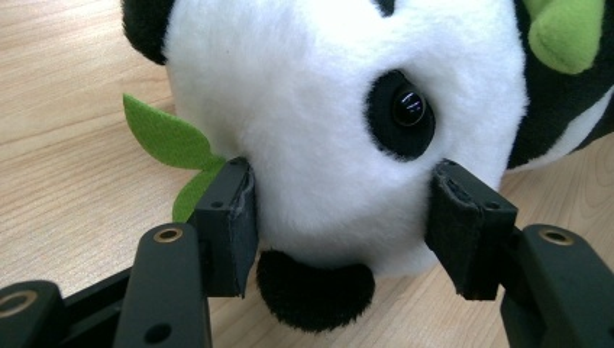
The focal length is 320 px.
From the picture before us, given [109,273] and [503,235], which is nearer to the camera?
[503,235]

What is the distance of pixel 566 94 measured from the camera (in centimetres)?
10.0

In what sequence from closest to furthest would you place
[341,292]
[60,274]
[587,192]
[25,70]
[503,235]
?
1. [503,235]
2. [341,292]
3. [60,274]
4. [25,70]
5. [587,192]

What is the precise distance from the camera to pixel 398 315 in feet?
0.489

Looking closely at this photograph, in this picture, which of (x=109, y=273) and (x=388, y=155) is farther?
(x=109, y=273)

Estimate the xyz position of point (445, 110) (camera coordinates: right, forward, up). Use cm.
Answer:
(3.4, 7.7, 1.6)

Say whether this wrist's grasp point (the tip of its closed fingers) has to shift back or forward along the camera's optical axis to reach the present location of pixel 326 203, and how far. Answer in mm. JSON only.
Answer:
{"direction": "back", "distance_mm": 32}

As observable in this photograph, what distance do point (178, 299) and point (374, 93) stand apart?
5.6 cm

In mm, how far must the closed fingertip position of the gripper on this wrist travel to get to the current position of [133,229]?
84

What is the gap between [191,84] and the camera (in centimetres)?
9.7

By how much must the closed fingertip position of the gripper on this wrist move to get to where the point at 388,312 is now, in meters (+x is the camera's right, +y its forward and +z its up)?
(0.029, 0.035, -0.058)

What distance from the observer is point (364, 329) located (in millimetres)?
141

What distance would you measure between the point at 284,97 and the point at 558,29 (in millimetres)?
83

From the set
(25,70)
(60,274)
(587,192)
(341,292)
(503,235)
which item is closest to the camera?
(503,235)

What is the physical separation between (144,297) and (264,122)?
48 mm

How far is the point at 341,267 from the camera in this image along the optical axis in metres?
0.085

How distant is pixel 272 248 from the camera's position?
87 millimetres

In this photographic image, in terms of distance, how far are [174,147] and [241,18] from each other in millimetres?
53

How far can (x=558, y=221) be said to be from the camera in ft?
0.692

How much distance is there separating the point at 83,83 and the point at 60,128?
26 millimetres

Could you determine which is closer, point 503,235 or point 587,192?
point 503,235

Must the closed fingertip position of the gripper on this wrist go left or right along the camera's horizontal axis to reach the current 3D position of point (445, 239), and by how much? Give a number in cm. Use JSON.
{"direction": "right", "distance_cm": 2.3}

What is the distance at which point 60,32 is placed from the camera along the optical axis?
0.513 feet

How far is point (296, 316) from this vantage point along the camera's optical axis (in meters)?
0.089

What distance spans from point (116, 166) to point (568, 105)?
17.5 cm

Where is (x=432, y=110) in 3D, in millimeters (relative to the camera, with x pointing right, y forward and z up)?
(31, 79, 16)

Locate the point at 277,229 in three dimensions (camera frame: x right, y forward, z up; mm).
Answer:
(-8, 83, -15)
